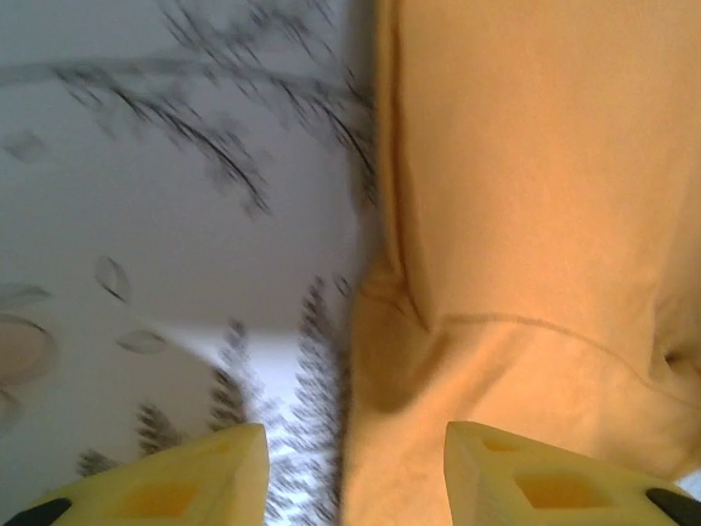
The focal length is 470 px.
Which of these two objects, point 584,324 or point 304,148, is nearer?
point 304,148

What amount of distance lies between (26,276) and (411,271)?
68 mm

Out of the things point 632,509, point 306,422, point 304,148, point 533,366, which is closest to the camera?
point 632,509

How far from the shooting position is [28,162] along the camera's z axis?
0.062m

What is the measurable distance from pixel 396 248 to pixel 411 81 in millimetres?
32

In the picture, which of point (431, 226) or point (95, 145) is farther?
point (431, 226)

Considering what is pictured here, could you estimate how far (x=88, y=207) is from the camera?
0.068 m

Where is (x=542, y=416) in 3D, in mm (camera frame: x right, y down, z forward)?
(62, 50, 152)

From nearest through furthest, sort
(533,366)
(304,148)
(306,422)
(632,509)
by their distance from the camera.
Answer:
(632,509) → (304,148) → (306,422) → (533,366)

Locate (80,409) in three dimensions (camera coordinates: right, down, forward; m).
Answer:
(-0.044, 0.024, 0.077)

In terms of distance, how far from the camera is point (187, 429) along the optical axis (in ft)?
0.292

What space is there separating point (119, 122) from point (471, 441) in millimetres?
74

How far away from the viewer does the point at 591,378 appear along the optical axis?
0.522 feet

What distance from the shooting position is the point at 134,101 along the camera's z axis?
0.218 feet

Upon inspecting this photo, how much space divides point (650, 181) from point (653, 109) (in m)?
0.022

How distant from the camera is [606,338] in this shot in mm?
156

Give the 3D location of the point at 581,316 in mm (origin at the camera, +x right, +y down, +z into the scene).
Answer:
(71, 17, 145)

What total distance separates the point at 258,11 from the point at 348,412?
0.279 feet

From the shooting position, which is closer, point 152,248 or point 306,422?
point 152,248

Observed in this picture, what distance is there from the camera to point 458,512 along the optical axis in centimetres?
8.4

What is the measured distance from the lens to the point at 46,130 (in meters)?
0.062

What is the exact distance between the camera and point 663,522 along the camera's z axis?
0.186 ft
